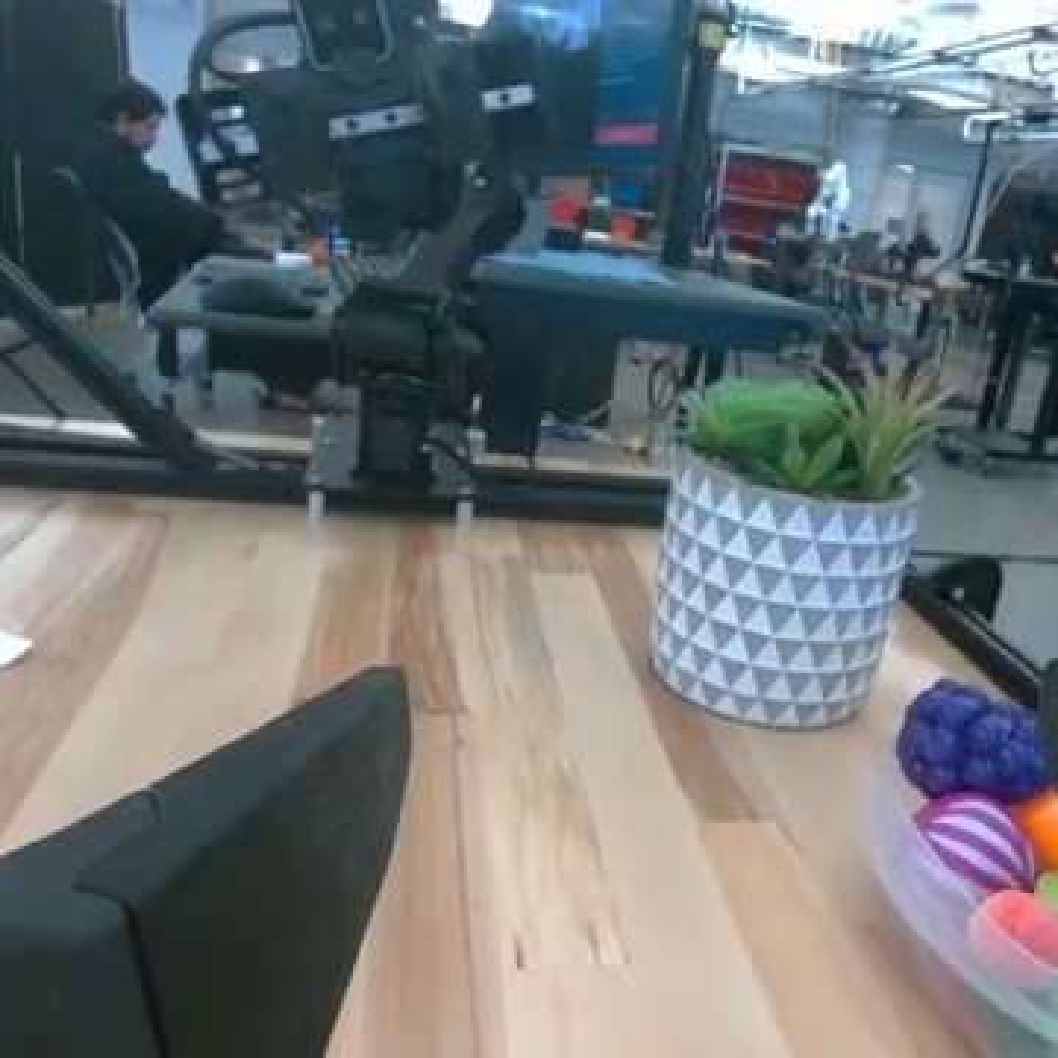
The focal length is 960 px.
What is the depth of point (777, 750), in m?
0.47
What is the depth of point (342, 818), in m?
0.09
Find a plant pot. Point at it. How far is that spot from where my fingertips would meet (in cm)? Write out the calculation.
Where the fingertips would meet: at (731, 699), depth ≈ 10.9 cm
Plant pot: at (783, 562), depth ≈ 45.8 cm
Forward = object depth - fingertip depth = 45.8 - 10.9 = 34.9 cm
Right of the fingertips ≈ 5.9 cm
Down from the fingertips ≈ -0.6 cm
Straight-line distance = √(forward² + right² + down²) = √(34.9² + 5.9² + (-0.6)²) = 35.4 cm
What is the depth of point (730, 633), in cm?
47.8
